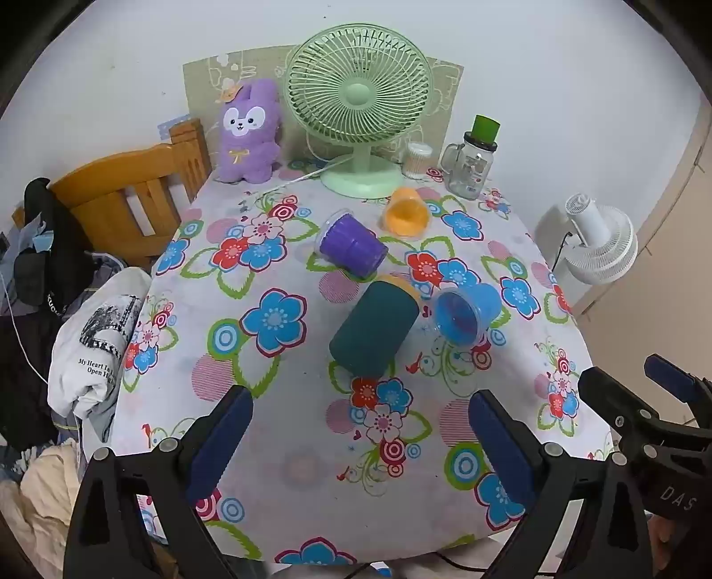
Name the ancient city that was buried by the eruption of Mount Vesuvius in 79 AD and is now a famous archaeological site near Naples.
The city was Pompeii.

How do the purple cup at (352, 247) and the dark green cup at (374, 330) compare, which is closer to the camera?
The dark green cup.

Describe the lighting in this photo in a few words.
Bright, fairly even indoor lighting.

Give the depth of the orange cup at (406, 216) relative to the camera.
0.424 meters.

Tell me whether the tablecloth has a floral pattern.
Yes, the tablecloth is covered in a floral pattern.

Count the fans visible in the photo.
There are two fans.

